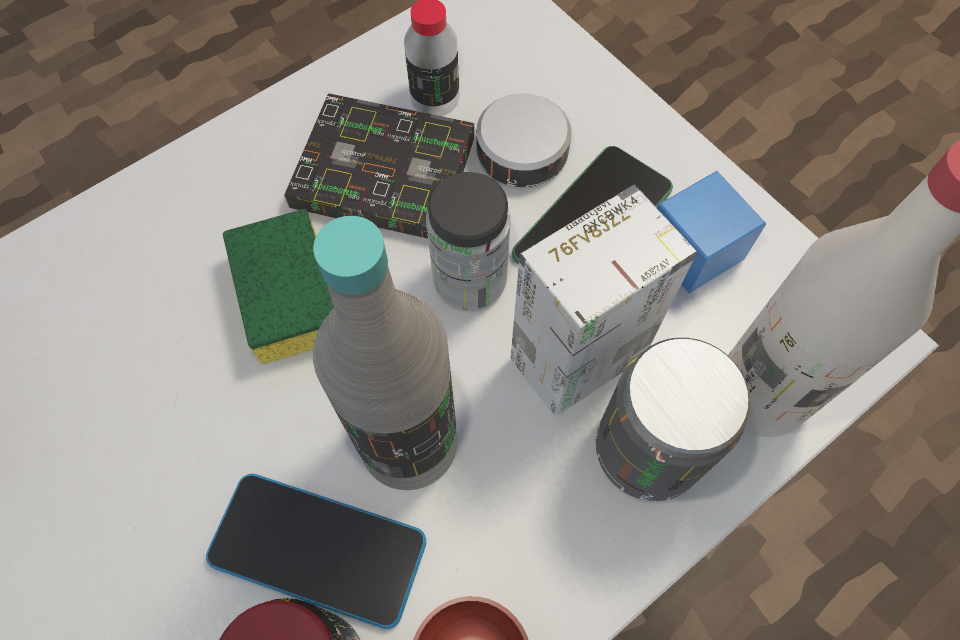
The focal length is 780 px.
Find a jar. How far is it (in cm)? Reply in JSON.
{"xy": [672, 418], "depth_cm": 47.8}
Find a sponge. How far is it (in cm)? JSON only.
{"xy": [278, 284], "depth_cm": 61.9}
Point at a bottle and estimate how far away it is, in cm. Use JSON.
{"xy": [383, 361], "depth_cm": 39.5}
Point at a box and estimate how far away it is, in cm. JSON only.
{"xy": [377, 163], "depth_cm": 68.9}
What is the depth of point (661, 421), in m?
0.478
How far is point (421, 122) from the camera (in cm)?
70.8
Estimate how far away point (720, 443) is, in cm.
47.2
